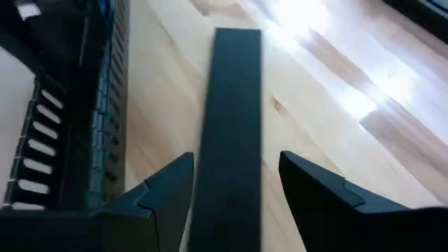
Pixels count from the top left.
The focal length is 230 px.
Question: If the hand keeps moving straight where it points, how far until the fingertips are level with the flat black strip located at (231,119)?
Options: 13.8 cm | 5.9 cm | 9.0 cm
Answer: 9.0 cm

Question: How far sideways must you move the gripper to be aligned with the flat black strip located at (231,119)?
Answer: 0.5 cm to the left

